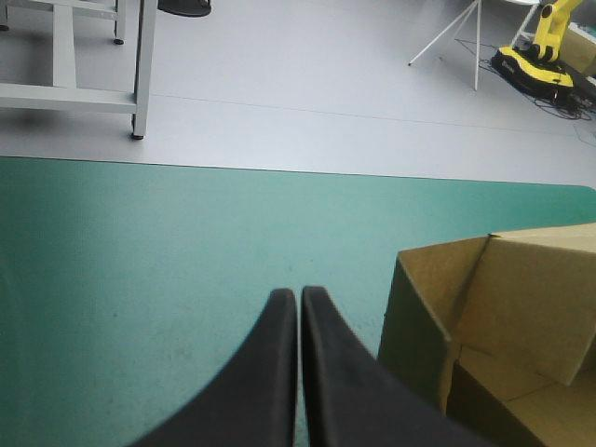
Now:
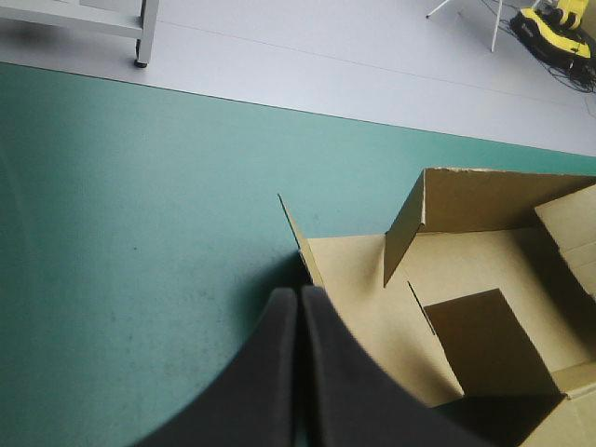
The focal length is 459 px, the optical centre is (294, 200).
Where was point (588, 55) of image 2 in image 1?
[570, 84]
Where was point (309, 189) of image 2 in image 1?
[283, 243]
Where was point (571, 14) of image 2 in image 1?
[548, 48]
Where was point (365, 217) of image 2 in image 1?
[338, 264]
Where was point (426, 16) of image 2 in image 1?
[408, 64]
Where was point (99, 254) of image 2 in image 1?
[81, 324]
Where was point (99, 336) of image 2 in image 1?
[80, 402]
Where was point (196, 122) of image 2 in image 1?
[174, 191]
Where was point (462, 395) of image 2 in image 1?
hidden
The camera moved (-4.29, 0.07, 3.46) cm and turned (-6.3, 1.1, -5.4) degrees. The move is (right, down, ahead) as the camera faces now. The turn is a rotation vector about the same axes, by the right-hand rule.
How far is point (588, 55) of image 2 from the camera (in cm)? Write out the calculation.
Same point in image 1: (570, 84)
Lens distortion: small
With the camera's turn undone = (570, 84) rotated by (6.3, -1.1, 5.4) degrees = (579, 57)
Parallax in x = 579 - 588 = -9 px, too small to triangulate
Depth ≈ 343.8 cm
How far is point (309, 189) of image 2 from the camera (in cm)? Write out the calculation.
Same point in image 1: (283, 243)
Lens distortion: small
With the camera's turn undone = (283, 243) rotated by (6.3, -1.1, 5.4) degrees = (273, 191)
Parallax in x = 273 - 309 = -36 px
Pixels from centre = 273 - 294 = -21 px
Depth = (focal length * move right - pixels from centre * move ahead) / parallax = (459 * (-4.29) - (-21) * 3.46) / (-36) = (-1969.11 - (-72.66)) / (-36) = -1896.45 / (-36) = 52.7 cm
